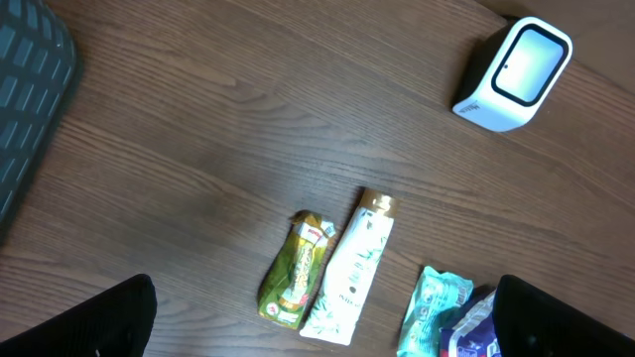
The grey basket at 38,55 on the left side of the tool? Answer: yes
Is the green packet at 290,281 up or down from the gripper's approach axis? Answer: down
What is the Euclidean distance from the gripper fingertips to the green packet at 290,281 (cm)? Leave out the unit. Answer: 29.9
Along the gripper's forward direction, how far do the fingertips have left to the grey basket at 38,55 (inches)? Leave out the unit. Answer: 9.3
